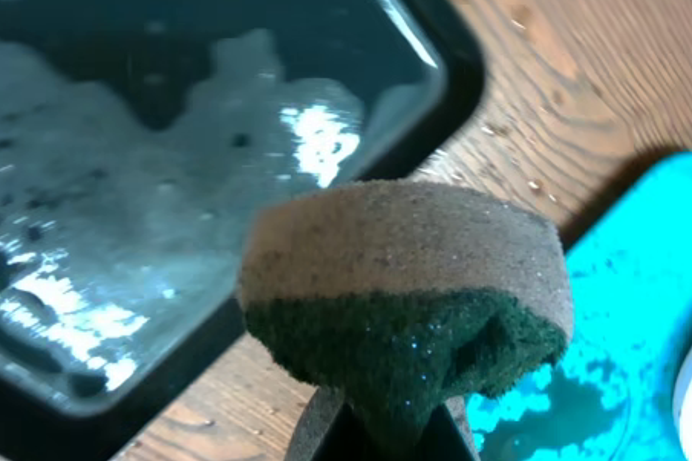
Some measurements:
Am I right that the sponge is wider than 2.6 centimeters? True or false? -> true
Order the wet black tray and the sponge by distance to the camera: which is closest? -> the sponge
